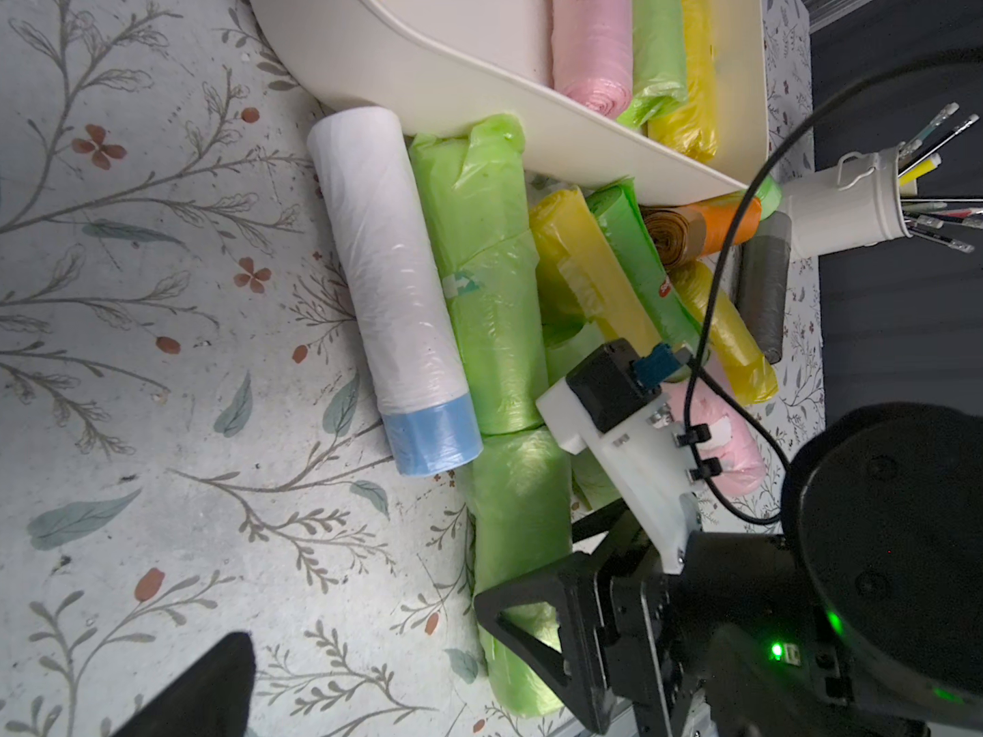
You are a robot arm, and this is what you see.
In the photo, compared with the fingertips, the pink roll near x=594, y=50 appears higher.
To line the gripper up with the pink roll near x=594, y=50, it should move 0.072 m to the right and 0.136 m up.
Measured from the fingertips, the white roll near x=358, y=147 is 0.175 m away.
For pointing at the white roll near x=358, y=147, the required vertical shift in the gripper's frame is up.
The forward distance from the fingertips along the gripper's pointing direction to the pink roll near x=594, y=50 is 0.277 m.
